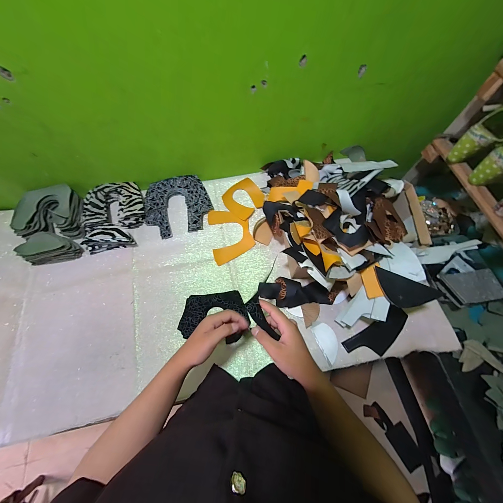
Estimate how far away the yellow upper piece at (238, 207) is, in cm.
67.4
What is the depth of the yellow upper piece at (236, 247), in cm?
63.4
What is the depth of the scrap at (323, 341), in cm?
52.7
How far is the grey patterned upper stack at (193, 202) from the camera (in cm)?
65.6
